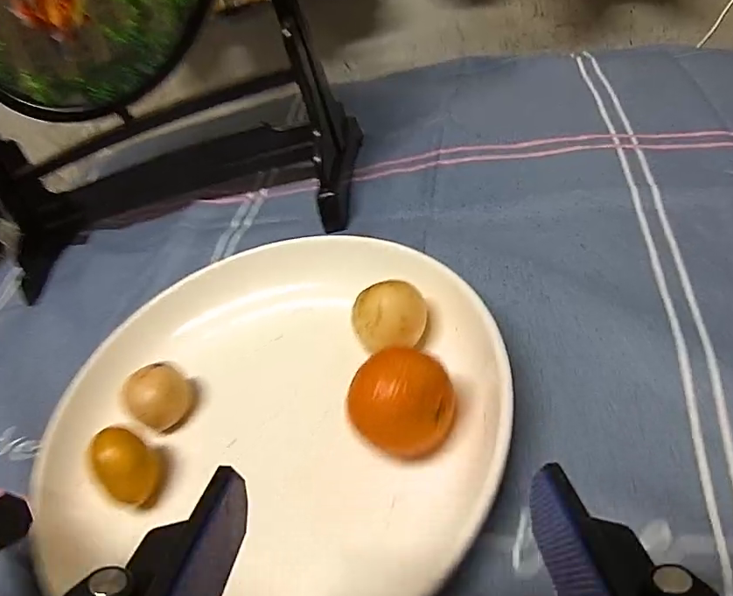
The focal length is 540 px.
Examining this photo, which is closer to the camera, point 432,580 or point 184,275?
point 432,580

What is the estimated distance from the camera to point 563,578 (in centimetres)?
8.9

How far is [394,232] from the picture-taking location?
35.5 cm

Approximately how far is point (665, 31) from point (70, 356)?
104.3 cm

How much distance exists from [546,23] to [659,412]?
89.6 cm

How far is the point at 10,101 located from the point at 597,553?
1.804 ft

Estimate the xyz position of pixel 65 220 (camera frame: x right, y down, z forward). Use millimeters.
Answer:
(-317, -87, 500)

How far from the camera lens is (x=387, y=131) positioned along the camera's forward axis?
1.515 ft

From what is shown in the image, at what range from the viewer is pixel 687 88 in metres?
0.370

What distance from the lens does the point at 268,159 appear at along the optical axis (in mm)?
435

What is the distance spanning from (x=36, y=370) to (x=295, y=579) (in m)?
0.292

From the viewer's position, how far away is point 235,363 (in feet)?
0.997

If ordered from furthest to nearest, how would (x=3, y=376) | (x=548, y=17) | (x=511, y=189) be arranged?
(x=548, y=17), (x=3, y=376), (x=511, y=189)

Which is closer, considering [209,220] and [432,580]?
[432,580]

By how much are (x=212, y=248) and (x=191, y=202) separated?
0.307 feet

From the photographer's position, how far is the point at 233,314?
12.85 inches

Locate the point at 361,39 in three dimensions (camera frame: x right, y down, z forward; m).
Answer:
(-0.014, -0.508, 0.973)

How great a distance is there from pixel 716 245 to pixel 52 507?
0.387m

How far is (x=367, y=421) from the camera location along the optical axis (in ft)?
0.695

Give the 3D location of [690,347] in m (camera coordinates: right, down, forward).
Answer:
(0.150, 0.020, 0.216)

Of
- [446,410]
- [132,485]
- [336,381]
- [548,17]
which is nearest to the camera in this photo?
[446,410]

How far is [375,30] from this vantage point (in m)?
0.955

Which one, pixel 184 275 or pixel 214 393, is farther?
pixel 184 275
